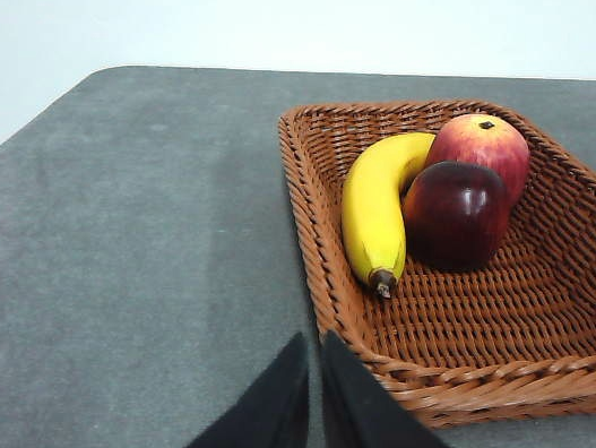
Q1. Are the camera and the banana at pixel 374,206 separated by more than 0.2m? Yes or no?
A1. Yes

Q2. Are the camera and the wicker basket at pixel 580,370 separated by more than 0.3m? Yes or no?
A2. No

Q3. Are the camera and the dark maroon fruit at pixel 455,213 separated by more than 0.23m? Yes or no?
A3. Yes

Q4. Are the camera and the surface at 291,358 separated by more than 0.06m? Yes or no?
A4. Yes

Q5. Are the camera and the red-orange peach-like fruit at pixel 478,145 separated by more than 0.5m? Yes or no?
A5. No

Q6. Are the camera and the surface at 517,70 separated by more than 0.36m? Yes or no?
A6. Yes

